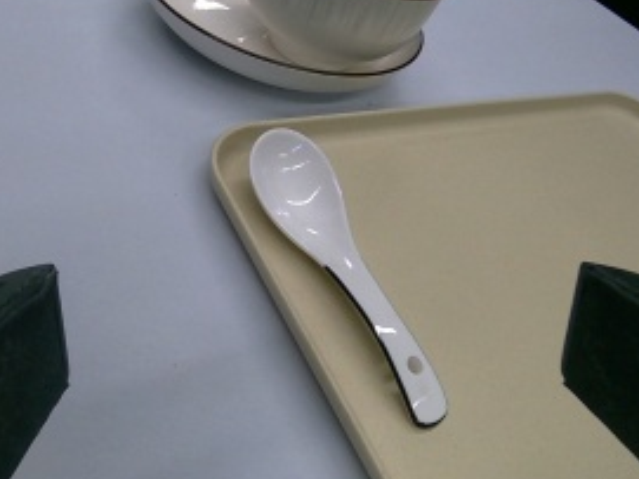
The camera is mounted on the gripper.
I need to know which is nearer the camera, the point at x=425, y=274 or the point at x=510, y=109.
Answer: The point at x=425, y=274
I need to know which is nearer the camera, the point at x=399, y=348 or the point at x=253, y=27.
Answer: The point at x=399, y=348
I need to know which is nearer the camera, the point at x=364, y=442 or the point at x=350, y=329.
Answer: The point at x=364, y=442
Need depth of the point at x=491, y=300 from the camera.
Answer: 23.6 cm
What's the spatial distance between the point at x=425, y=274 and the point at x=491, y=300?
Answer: 3.2 cm
